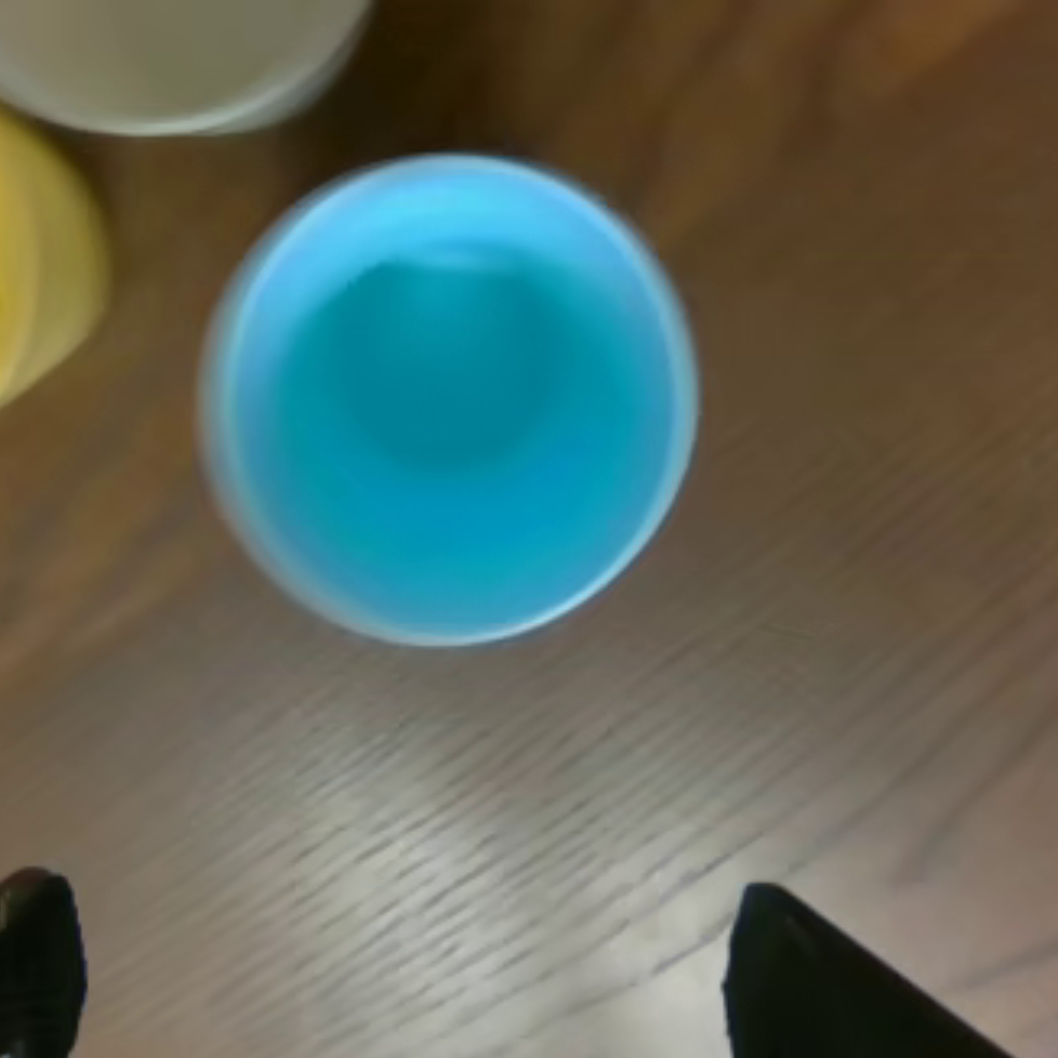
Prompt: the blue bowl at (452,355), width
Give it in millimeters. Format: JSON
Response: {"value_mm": 78}

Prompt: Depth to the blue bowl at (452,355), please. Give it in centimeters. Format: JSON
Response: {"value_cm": 24.6}

